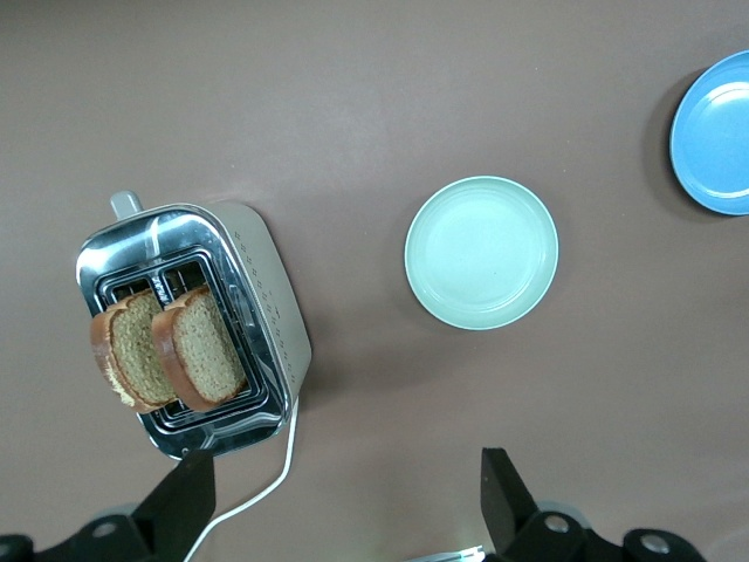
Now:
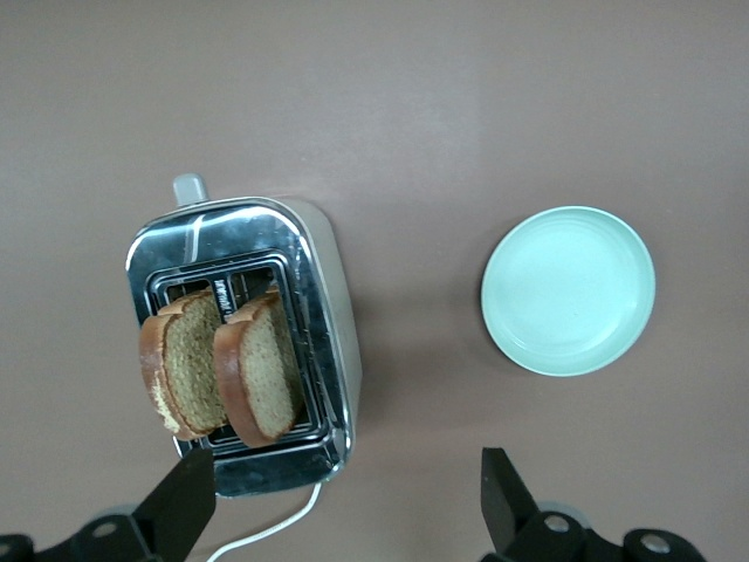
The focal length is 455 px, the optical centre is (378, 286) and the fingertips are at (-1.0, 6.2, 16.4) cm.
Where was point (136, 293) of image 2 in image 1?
[87, 296]
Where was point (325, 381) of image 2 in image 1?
[257, 351]
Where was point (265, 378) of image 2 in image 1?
[203, 354]
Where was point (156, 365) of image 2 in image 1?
[106, 352]
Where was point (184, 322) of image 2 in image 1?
[129, 315]
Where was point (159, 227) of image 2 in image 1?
[100, 239]
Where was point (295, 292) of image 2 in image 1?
[220, 279]
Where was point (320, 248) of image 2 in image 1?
[246, 241]
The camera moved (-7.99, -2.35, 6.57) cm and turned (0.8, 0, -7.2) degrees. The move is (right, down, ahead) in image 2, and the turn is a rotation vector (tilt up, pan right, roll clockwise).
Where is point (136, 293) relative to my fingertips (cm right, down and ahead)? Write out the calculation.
Match in image 1: (87, 296)
Lens distortion: small
Without the rotation = (87, 296) rotated by (-0.8, 0, 7.2) degrees = (88, 266)
Parallax in x = 88 - 136 = -48 px
Pixels from centre = 88 - 378 = -290 px
Depth = (focal length * move right - pixels from centre * move ahead) / parallax = (455 * (-7.99) - (-290) * 6.57) / (-48) = (-3635.45 - (-1905.3)) / (-48) = -1730.15 / (-48) = 36.0 cm
Right of the camera ≈ -19.3 cm
Down from the camera ≈ 0.6 cm
Offset = (right, down, depth) - fingertips = (-19.3, 0.6, 36.0) - (-1.0, 6.2, 16.4) = (-18.3, -5.6, 19.6) cm
Between the fingers? no
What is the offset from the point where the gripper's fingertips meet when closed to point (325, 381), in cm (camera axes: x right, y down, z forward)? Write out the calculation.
Match in image 1: (257, 351)
Lens distortion: small
Without the rotation = (257, 351) rotated by (-0.8, 0, 7.2) degrees = (249, 342)
Parallax in x = 249 - 325 = -76 px
Pixels from centre = 249 - 378 = -129 px
Depth = (focal length * move right - pixels from centre * move ahead) / parallax = (455 * (-7.99) - (-129) * 6.57) / (-76) = (-3635.45 - (-847.53)) / (-76) = -2787.92 / (-76) = 36.7 cm
Right of the camera = (x - centre x) * depth / focal length = (325 - 378) * 36.7 / 455 = -4.3 cm
Down from the camera = (y - centre y) * depth / focal length = (381 - 286) * 36.7 / 455 = 7.7 cm
Offset = (right, down, depth) - fingertips = (-4.3, 7.7, 36.7) - (-1.0, 6.2, 16.4) = (-3.3, 1.5, 20.3) cm
Between the fingers? no
